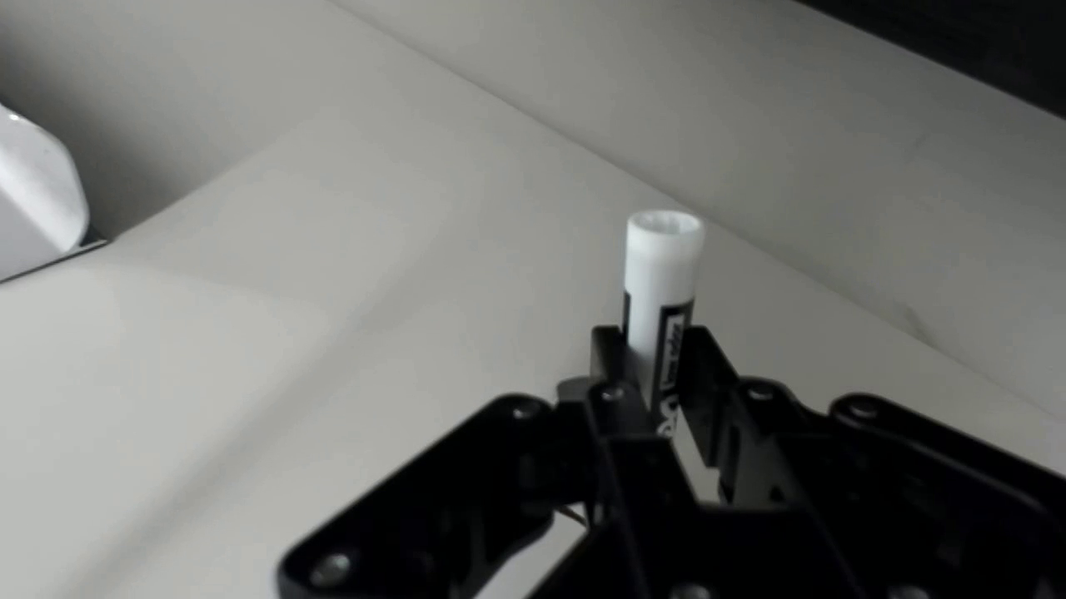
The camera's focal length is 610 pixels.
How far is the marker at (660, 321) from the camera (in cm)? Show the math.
Actual size ≈ 1.5 cm
Edge pixels: (624, 316), (686, 326)
Size in pixels = sqrt((686 - 624)^2 + (326 - 316)^2) = 63 px
Distance from the camera = focal length * actual size / size in pixels = 610 * 1.5 / 63 = 14.5 cm
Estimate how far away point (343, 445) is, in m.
0.209
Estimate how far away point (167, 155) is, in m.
0.292
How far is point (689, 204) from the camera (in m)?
0.408
